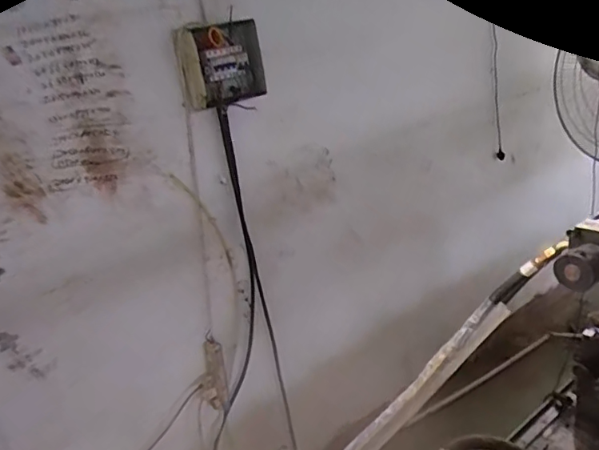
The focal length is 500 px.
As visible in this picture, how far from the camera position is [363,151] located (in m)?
1.79

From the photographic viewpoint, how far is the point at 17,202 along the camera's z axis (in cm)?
115.8

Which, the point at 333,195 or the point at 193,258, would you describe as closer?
the point at 193,258

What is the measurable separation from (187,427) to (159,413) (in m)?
0.10

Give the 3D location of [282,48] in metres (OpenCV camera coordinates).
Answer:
(-0.049, -0.518, 1.471)

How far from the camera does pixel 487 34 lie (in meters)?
2.03

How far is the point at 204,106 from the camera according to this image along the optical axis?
1.35 meters

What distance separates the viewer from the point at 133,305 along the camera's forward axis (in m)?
1.37

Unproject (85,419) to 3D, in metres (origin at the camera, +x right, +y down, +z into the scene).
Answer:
(-0.581, 0.530, 1.360)

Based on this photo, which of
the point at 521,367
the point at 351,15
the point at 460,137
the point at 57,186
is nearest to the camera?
the point at 57,186

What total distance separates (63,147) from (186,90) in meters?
0.34

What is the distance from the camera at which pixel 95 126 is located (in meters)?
1.30

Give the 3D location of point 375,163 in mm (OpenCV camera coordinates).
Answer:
(281, -226, 1848)

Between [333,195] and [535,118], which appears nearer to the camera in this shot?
[333,195]

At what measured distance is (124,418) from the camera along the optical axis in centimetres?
141.2

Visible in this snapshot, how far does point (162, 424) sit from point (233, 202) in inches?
26.85

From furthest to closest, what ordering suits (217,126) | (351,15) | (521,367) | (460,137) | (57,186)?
1. (521,367)
2. (460,137)
3. (351,15)
4. (217,126)
5. (57,186)

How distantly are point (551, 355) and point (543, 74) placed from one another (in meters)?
1.24

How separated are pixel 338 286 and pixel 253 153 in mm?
618

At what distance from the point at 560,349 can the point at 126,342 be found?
1.91 metres

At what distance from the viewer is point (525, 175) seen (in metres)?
2.15

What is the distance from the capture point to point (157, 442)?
1.45 meters

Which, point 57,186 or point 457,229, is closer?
point 57,186
